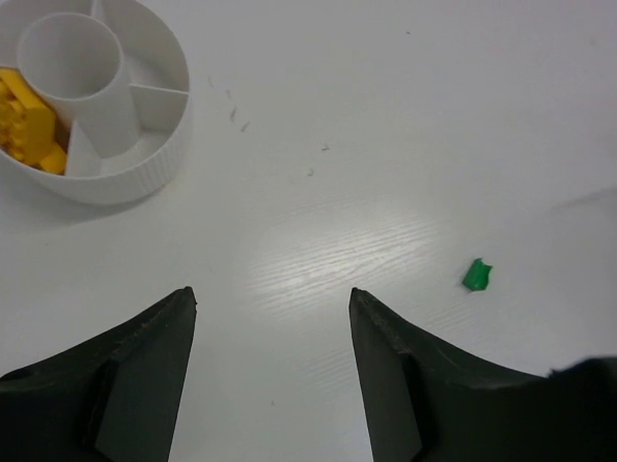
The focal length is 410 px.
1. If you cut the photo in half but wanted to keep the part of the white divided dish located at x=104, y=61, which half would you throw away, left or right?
right
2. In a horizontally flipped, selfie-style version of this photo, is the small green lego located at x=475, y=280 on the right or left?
left
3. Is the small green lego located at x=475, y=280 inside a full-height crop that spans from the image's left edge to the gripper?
no
